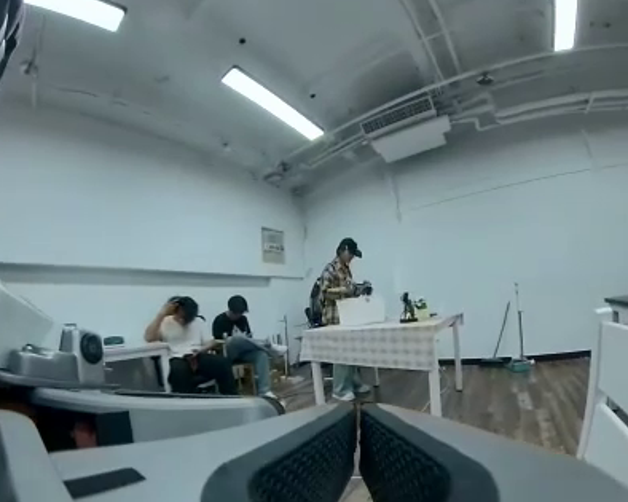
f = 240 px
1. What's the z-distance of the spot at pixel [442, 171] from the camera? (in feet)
9
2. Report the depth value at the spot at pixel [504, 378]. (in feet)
5
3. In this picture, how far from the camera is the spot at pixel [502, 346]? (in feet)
7
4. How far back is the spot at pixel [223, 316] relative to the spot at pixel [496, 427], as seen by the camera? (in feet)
5
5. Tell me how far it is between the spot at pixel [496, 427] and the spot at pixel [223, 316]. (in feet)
9
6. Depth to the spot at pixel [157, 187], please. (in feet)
9
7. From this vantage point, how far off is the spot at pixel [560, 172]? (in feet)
6
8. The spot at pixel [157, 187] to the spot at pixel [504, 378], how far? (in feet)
14
